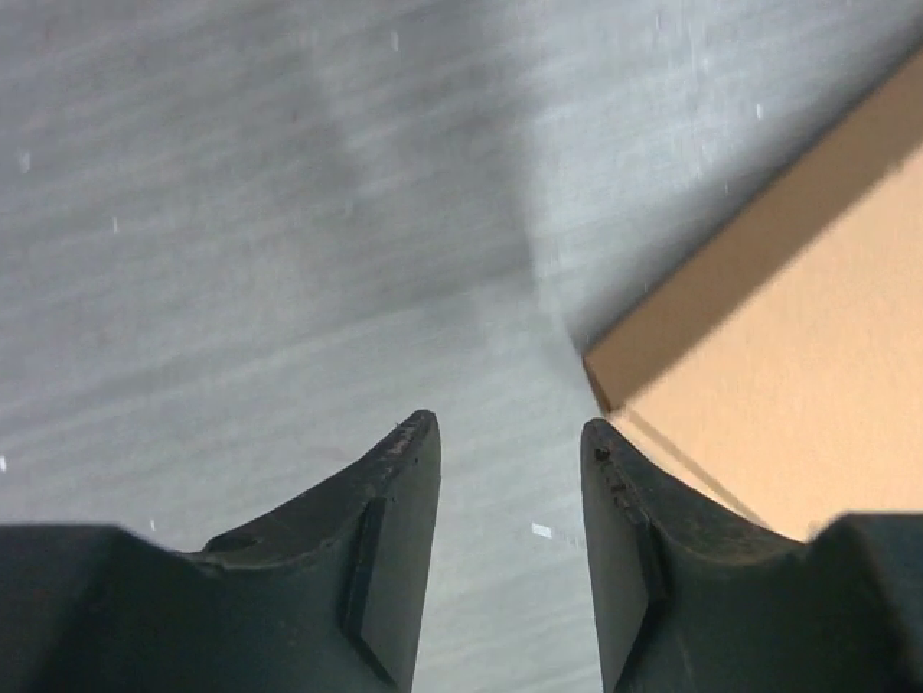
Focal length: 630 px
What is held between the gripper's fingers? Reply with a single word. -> Nothing
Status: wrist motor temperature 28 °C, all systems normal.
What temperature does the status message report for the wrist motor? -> 28 °C
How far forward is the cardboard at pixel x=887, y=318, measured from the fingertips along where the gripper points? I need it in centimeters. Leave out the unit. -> 3.2
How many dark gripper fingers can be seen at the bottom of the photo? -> Two gripper fingers can be seen.
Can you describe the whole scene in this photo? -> A camera looks down past a pair of dark gripper fingers at a grey surface marked with faint streaks and small pale flecks. A tan, box-like object with a straight edge and a corner comes in from the right side, and soft shadows fall across the surface.
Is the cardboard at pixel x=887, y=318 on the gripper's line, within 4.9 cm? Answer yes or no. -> No
